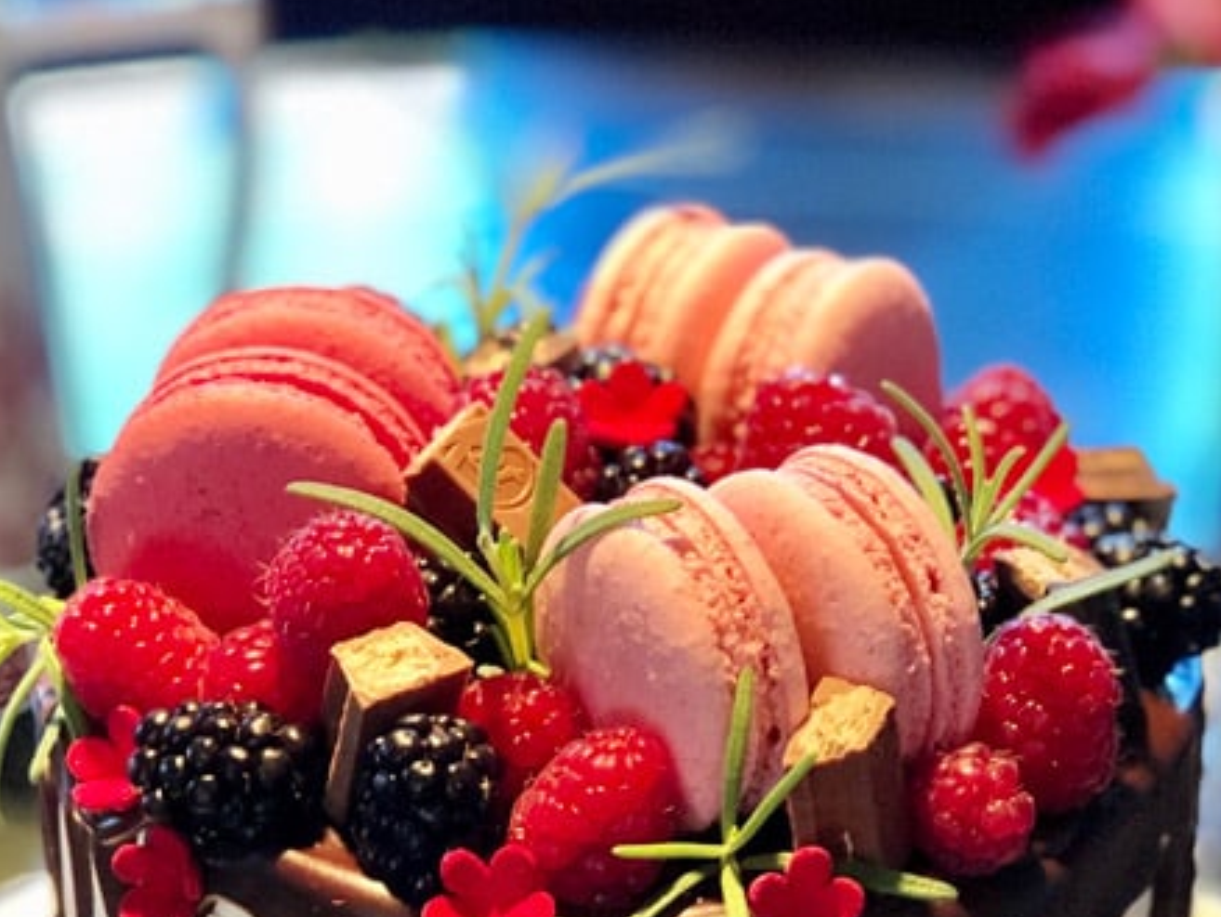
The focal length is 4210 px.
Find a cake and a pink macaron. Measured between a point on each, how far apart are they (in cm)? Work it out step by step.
Cake: pixel (634, 910), depth: about 55.1 cm
Pink macaron: pixel (678, 636), depth: about 54.4 cm
Offset in the image plane: about 3.6 cm
Depth offset = 55.1 - 54.4 = 0.7 cm
Total distance = sqrt(offset in the image plane^2 + depth offset^2) = sqrt(3.6^2 + 0.7^2) = 3.7 cm
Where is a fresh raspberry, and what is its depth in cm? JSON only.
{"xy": [1052, 706], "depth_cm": 56.6}
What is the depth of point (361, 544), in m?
0.555
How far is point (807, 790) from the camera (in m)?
0.544
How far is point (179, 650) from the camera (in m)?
0.570
